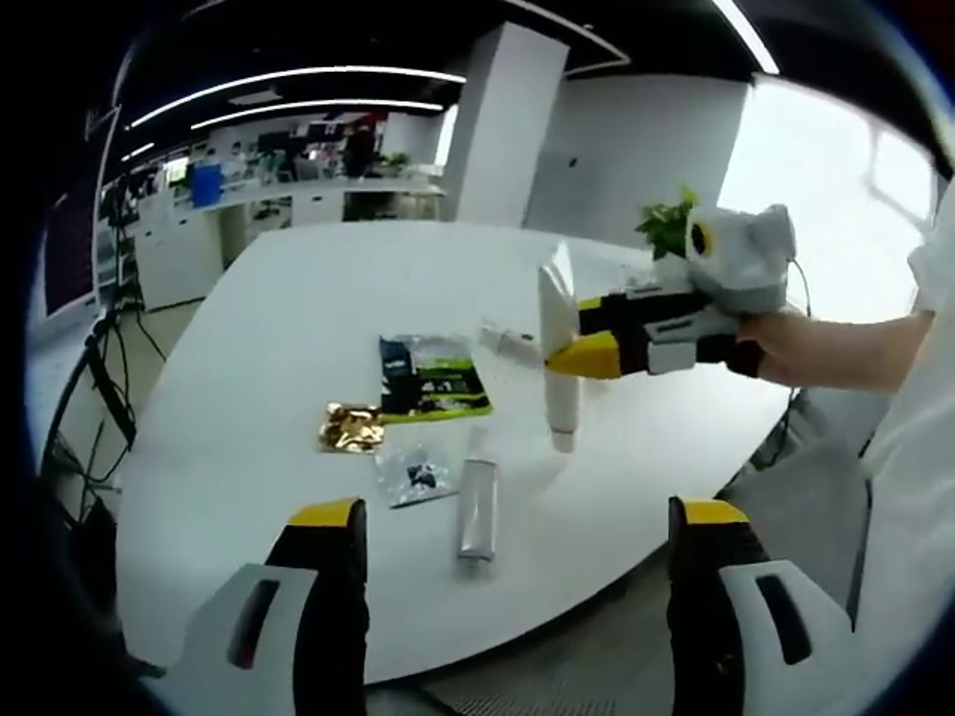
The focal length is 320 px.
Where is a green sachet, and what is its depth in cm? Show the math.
Position in the image: (431, 376)
Endpoints: (381, 380), (477, 373)
Size in pixels = √((477 − 381)² + (380 − 373)²) = 96 px
Physical size ≈ 11.4 cm
Depth = focal length × physical size / size in pixels = 320 × 11.4 / 96 = 38.0 cm
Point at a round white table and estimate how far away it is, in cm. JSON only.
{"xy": [269, 343], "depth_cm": 34.0}
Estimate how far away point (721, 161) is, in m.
1.606
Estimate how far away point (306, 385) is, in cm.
30.3
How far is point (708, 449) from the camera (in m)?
0.350
